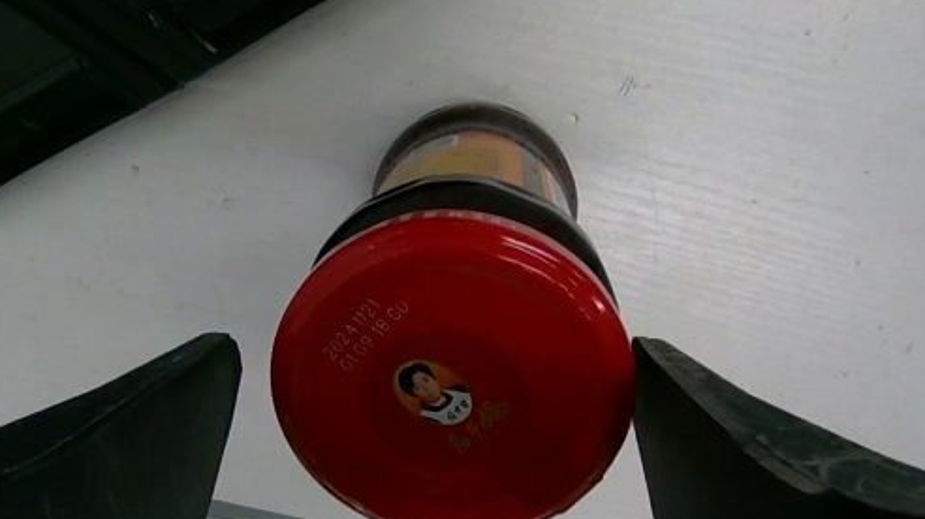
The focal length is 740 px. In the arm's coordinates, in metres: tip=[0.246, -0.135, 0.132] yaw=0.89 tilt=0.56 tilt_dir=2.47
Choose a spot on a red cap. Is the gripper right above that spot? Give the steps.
Red cap: pixel (452, 369)
Where the gripper would land: (429, 351)
Gap right in the image ≈ 0.004 m
Gap up in the image ≈ 0.006 m, after correcting for the viewing angle (in raw pixels, the point is below the landing spot)
Image right, in the arm's axes = (cos(yaw), sin(yaw)) = (cos(0.89), sin(0.89)) = (0.629, 0.777)
Image up, in the arm's axes = (-sin(yaw), cos(yaw)) = (-0.777, 0.629)
Move = gap right × image right + gap up × image up = 0.004 × (0.629, 0.777) + 0.006 × (-0.777, 0.629) = (-0.002, 0.007) m
New position = tip + move = (0.246, -0.135) + (-0.002, 0.007) = (0.244, -0.128) m
Distance to move = √((-0.002)² + 0.007²) = 0.007 m
Lined up (within 0.02 m)? 0.007 < 0.02, so yes
